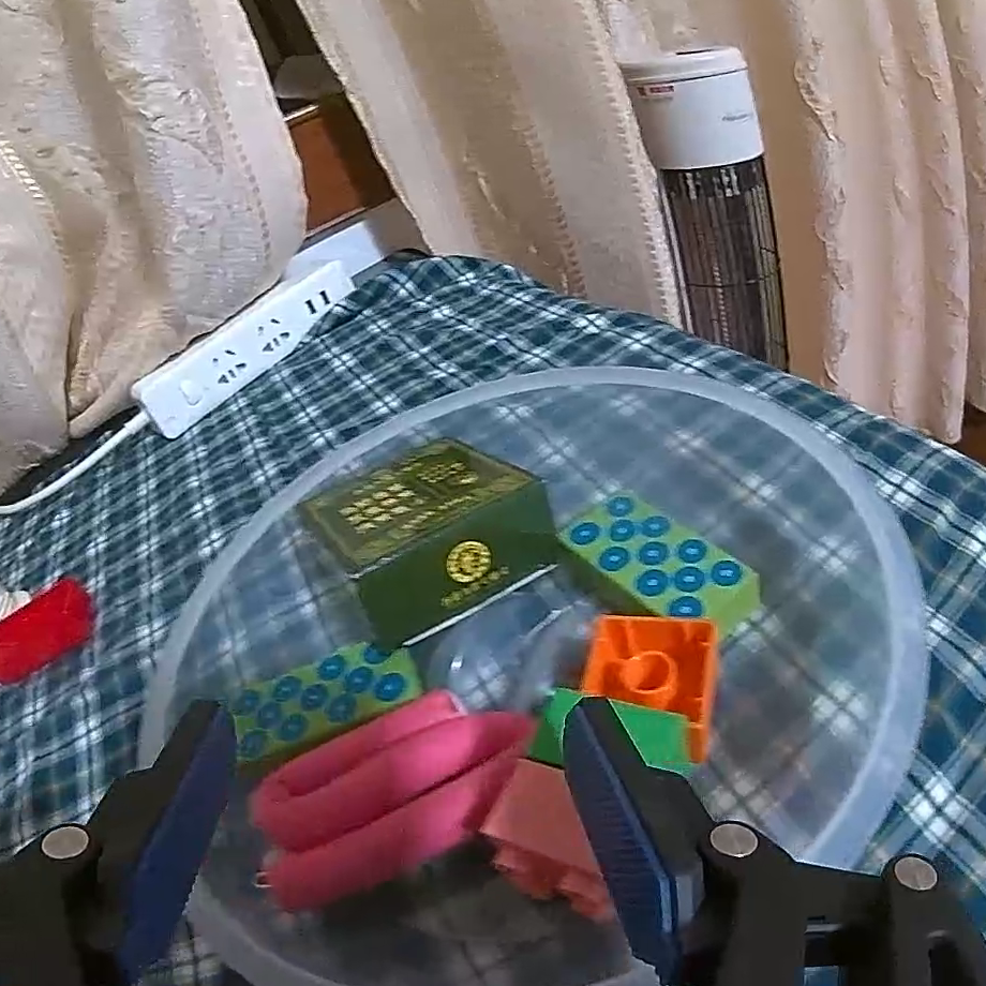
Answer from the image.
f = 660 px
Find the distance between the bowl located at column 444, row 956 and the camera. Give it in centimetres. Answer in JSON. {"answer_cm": 13.7}
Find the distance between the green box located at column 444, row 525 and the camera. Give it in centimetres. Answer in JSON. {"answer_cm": 18.8}
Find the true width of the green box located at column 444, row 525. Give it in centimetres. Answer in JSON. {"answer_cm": 6.2}
